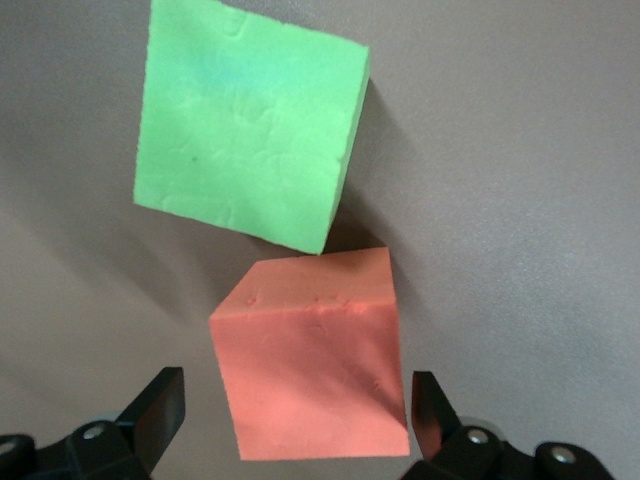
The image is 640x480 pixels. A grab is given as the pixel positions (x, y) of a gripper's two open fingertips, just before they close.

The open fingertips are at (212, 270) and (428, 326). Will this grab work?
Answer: Yes

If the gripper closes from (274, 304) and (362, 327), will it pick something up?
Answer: No

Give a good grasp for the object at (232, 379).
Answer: [[217, 300], [417, 390]]

